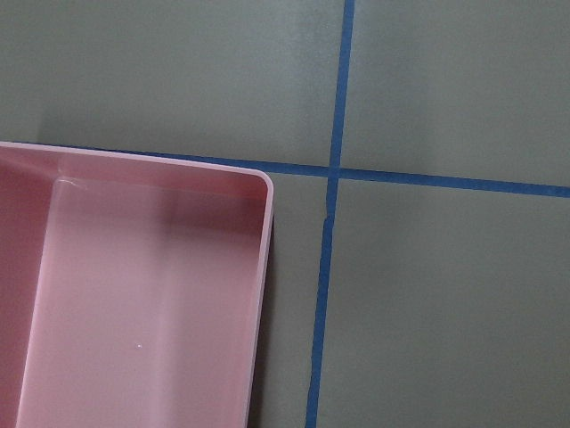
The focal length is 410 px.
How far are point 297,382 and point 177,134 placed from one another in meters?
0.269

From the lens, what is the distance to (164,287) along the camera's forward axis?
400mm

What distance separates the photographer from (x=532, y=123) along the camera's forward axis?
15.55 inches

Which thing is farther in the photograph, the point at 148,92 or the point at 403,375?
the point at 148,92

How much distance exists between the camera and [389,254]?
1.291 ft

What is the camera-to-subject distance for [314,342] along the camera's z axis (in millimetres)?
391

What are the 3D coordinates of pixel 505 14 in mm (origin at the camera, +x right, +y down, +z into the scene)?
(216, -195, 405)

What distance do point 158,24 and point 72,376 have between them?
36.2cm

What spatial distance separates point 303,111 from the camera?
40.9 cm

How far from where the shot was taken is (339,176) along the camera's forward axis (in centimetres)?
40.2

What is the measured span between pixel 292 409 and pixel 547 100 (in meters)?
0.383

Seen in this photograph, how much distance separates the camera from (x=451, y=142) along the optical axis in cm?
39.8

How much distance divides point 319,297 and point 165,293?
0.149 m

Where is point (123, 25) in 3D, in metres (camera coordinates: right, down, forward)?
(-0.169, -0.195, 0.428)

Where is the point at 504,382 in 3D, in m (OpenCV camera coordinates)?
(0.201, 0.156, 0.379)

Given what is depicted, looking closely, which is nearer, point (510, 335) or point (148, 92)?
point (510, 335)

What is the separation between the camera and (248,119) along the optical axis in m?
0.412

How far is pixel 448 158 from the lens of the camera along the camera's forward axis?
39.7 cm

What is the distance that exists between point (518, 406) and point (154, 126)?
43.8 centimetres

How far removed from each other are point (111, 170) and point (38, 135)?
122 millimetres

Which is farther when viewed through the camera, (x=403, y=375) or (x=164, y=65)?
(x=164, y=65)
